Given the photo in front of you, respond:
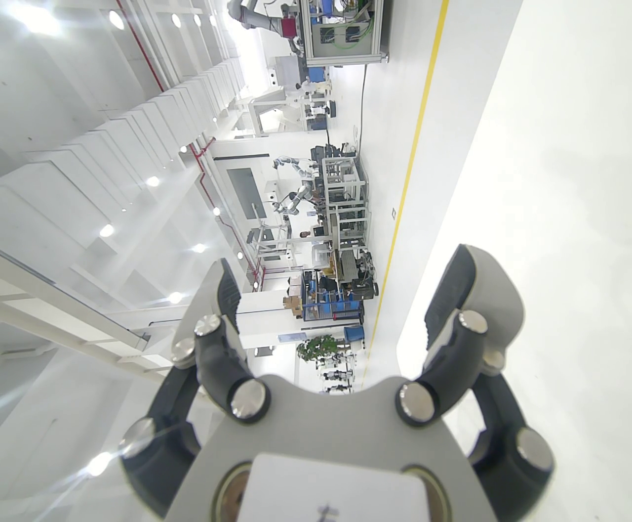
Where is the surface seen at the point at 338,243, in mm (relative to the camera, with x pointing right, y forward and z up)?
(82, 4573, 17)

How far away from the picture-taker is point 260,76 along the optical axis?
6.075 meters

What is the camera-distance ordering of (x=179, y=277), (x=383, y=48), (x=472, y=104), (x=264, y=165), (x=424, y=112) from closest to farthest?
(x=472, y=104) → (x=424, y=112) → (x=383, y=48) → (x=179, y=277) → (x=264, y=165)

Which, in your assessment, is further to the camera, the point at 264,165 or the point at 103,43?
the point at 264,165

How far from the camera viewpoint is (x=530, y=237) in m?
0.243

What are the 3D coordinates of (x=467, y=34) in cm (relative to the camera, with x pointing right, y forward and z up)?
(74.0, 122.8, 117.2)

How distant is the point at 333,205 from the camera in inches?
164.98

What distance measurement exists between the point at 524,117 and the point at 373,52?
2.910m

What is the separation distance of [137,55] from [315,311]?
662.0cm

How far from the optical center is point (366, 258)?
177.66 inches

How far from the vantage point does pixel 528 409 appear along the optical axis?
0.261 metres

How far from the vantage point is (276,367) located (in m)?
6.829

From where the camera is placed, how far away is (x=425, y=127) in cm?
179.3

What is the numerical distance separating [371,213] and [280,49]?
4.982 metres

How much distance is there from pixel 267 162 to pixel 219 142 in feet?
4.713

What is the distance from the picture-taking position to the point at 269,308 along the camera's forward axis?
5.826 metres

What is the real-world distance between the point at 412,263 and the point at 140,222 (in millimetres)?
5075

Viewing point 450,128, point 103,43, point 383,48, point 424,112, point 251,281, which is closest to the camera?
point 450,128

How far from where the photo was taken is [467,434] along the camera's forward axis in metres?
0.390

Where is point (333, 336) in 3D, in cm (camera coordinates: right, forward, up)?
(-5.2, 584.1, -246.3)

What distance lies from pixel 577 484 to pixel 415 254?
2132 mm

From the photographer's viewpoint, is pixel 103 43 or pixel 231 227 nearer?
pixel 103 43
